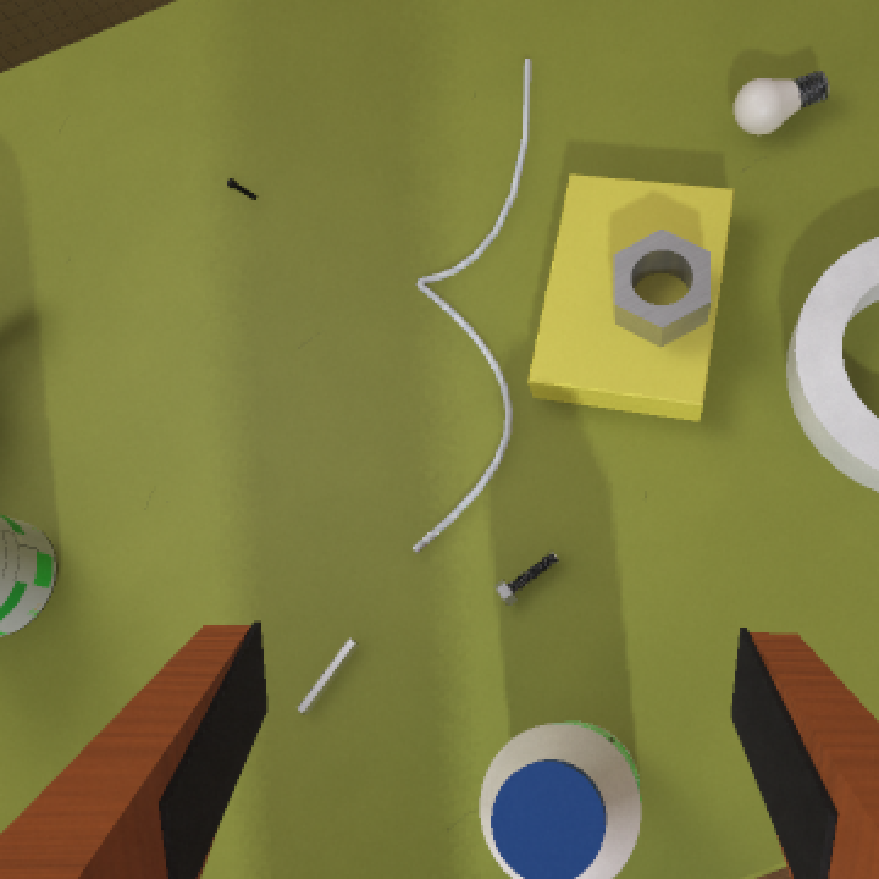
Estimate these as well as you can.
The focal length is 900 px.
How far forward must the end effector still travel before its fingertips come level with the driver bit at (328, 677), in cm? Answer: 21.1 centimeters
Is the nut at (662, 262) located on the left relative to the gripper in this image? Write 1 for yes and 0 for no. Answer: 0
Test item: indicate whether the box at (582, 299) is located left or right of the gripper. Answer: right
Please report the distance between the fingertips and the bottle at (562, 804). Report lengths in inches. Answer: 4.9 inches
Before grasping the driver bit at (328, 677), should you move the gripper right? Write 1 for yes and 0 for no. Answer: 0
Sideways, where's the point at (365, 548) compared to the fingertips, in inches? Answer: 2.4 inches to the left
